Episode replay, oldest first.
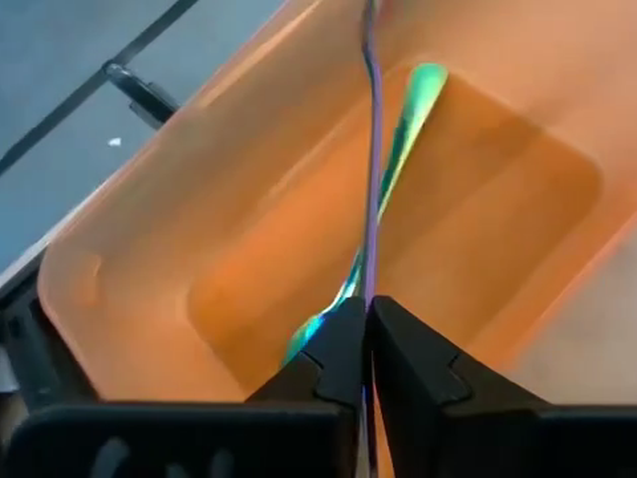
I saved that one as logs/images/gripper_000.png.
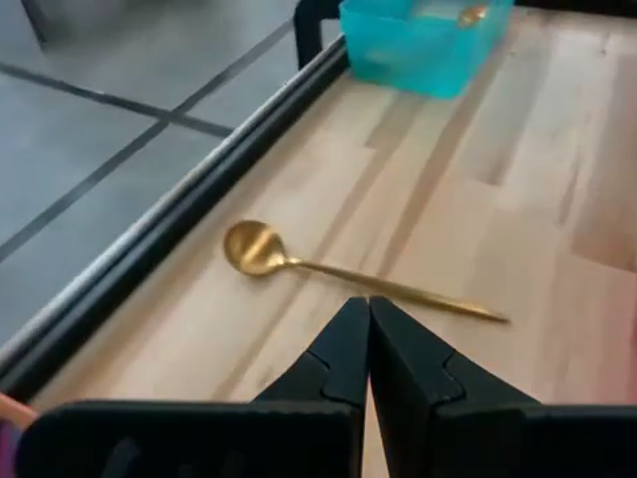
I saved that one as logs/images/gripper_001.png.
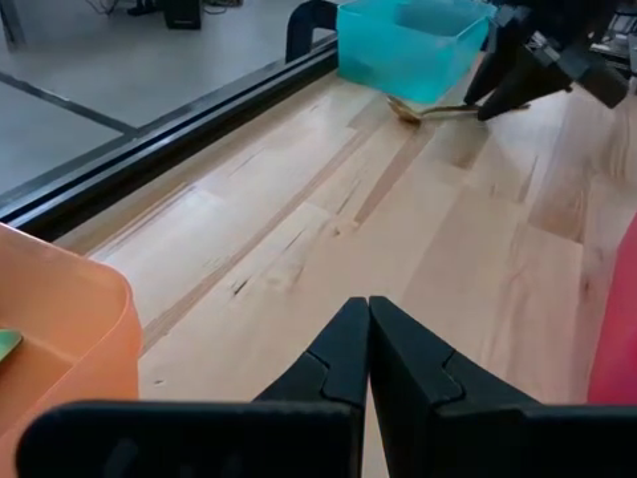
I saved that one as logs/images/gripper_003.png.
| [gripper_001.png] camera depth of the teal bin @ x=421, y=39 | 36.2 centimeters |
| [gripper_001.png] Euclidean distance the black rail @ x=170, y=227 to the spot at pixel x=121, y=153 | 187.4 centimeters |
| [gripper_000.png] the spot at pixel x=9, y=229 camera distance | 150.6 centimeters |
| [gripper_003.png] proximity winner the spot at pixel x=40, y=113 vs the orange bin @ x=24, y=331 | the orange bin @ x=24, y=331 |
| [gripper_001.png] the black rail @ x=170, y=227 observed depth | 29.5 centimeters |
